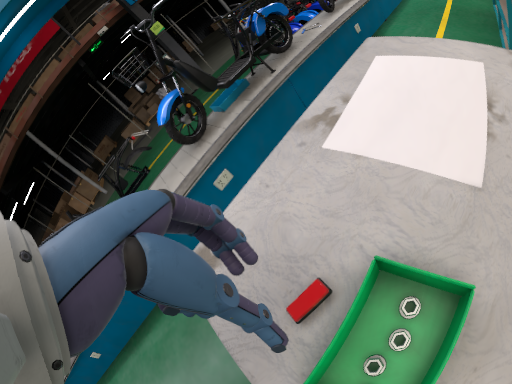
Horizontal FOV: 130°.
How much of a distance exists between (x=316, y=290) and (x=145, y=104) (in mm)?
7799

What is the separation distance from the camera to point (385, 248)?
23.3cm

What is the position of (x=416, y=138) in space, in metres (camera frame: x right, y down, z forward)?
(0.242, -0.081, 0.275)

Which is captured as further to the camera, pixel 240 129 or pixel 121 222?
pixel 240 129

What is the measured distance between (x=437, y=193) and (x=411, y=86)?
236 mm

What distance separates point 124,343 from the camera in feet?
5.056

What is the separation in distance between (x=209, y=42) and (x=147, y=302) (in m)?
14.056

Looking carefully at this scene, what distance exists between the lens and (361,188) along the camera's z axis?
0.968 ft

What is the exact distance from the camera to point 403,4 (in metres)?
2.114

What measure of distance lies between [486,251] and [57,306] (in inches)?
12.89

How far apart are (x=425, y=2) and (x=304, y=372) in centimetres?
428.2

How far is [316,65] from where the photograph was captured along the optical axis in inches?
66.47

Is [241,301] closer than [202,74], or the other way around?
[241,301]

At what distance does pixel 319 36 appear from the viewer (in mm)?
1694

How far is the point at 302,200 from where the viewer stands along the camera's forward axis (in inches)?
13.62

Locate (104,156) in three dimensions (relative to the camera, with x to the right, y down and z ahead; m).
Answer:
(-6.888, -1.614, 8.620)

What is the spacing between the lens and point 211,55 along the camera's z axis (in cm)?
717.5

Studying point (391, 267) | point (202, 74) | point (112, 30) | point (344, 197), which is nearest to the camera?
point (391, 267)

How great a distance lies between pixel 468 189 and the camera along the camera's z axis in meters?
0.194

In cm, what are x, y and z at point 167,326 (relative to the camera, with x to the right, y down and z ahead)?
(-69.8, 106.1, 147.4)

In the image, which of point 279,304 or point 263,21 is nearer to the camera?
point 279,304

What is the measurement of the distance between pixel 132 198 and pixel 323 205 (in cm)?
27.1

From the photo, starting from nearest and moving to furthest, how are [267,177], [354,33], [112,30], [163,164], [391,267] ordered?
1. [391,267]
2. [267,177]
3. [354,33]
4. [163,164]
5. [112,30]
